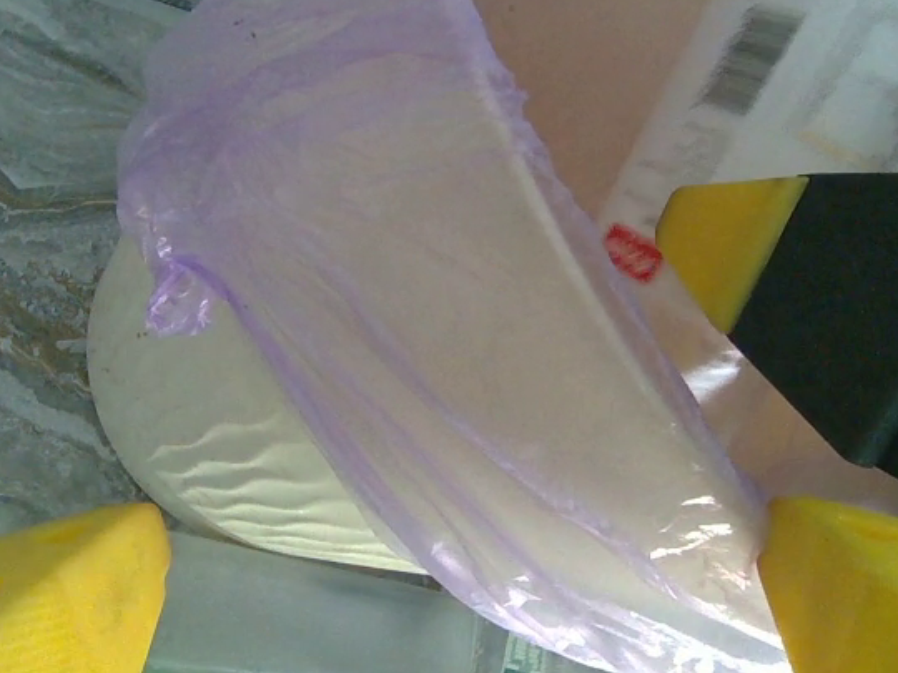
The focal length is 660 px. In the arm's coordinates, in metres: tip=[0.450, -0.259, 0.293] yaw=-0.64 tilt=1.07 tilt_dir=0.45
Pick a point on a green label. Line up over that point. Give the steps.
Green label: pixel (524, 662)
Going straight down, the gripper lands at: (65, 576)
Offset right in the image ≈ 0.220 m
Offset up in the image ≈ -0.039 m
Image right, in the arm's axes = (cos(yaw), sin(yaw)) = (cos(-0.64), sin(-0.64)) = (0.802, -0.597)
Image up, in the arm's axes = (-sin(yaw), cos(yaw)) = (0.597, 0.802)
Move = offset right × image right + offset up × image up = 0.220 × (0.802, -0.597) + (-0.039) × (0.597, 0.802) = (0.153, -0.163) m
Target = tip + move = (0.450, -0.259) + (0.153, -0.163) = (0.603, -0.422) m
Distance to move = √(0.153² + (-0.163)²) = 0.224 m
Lined up to begin with (within 0.02 m)? 0.224 ≥ 0.02, so no
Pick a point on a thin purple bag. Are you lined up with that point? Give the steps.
Thin purple bag: pixel (376, 225)
Going straight down, the gripper lands at: (65, 576)
Offset right in the image ≈ -0.022 m (measured parallel to the ground, though from here the point appears right of the landing spot)
Offset up in the image ≈ 0.040 m
Image right, in the arm's axes = (cos(yaw), sin(yaw)) = (cos(-0.64), sin(-0.64)) = (0.802, -0.597)
Image up, in the arm's axes = (-sin(yaw), cos(yaw)) = (0.597, 0.802)
Move = offset right × image right + offset up × image up = -0.022 × (0.802, -0.597) + 0.040 × (0.597, 0.802) = (0.006, 0.045) m
Target = tip + move = (0.450, -0.259) + (0.006, 0.045) = (0.456, -0.214) m
Distance to move = √(0.006² + 0.045²) = 0.045 m
Lined up (within 0.02 m)? 0.045 ≥ 0.02, so no
